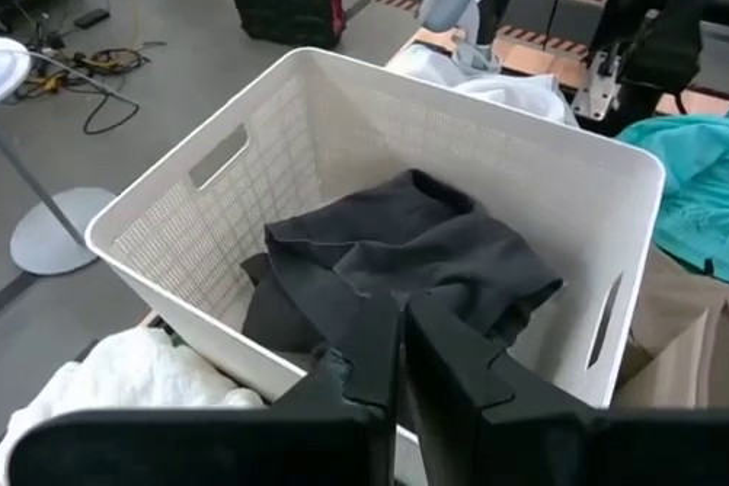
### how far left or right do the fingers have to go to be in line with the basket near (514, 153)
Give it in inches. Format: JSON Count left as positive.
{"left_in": -5.4}

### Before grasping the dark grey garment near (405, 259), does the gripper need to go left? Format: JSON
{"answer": false}

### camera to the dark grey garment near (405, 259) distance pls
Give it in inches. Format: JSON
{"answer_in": 15.6}

